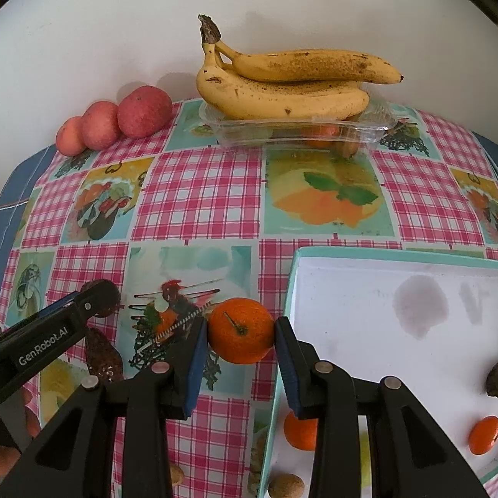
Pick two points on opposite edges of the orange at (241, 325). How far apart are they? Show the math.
True size ~ 3.5 cm
Edges: (241, 297), (241, 364)
Size in the image = 364 - 297 = 67 px
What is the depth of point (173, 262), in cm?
19.5
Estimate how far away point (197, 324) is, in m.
0.111
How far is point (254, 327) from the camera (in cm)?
11.1
